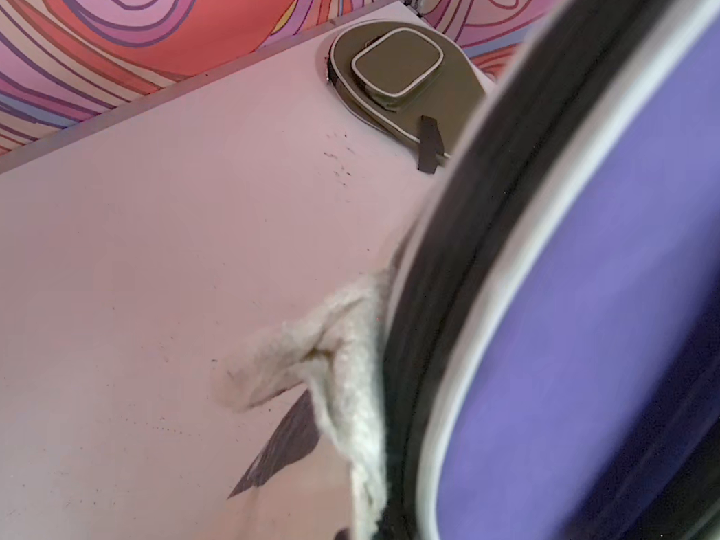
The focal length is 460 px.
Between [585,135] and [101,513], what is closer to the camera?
[585,135]

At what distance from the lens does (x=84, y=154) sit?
1.519ft

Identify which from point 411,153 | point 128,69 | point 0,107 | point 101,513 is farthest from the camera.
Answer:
point 411,153

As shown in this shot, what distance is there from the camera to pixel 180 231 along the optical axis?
1.464 ft

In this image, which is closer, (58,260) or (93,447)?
(93,447)

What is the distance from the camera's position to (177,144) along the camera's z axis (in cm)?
49.7

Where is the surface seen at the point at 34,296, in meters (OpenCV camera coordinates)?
(-0.271, 0.021, 0.382)

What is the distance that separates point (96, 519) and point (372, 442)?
32.8 cm

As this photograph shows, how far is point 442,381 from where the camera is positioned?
0.235ft

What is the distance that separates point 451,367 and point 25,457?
14.83 inches

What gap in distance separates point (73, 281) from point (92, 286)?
16 millimetres

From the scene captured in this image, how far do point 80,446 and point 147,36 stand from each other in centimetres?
39.0

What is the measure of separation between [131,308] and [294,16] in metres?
0.442

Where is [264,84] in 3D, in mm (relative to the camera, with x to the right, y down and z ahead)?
(-115, -209, 574)

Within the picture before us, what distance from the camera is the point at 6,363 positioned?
0.351m

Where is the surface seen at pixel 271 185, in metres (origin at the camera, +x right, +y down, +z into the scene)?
(-0.095, -0.083, 0.501)

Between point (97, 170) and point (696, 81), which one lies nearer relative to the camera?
point (696, 81)

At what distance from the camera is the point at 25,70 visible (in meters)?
0.431

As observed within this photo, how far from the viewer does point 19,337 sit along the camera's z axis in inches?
14.30

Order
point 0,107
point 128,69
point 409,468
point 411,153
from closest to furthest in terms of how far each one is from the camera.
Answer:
point 409,468 < point 0,107 < point 128,69 < point 411,153

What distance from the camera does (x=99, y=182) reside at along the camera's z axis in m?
0.451

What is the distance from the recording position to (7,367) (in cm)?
35.1

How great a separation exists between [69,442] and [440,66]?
593 millimetres
